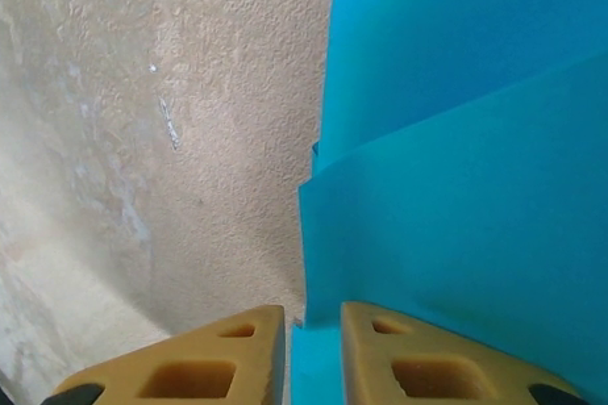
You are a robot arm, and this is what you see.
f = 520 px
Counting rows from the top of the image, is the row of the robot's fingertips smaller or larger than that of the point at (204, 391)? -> Smaller.
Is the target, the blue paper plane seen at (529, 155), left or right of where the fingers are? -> Right.
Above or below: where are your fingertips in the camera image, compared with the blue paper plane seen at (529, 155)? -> Below.
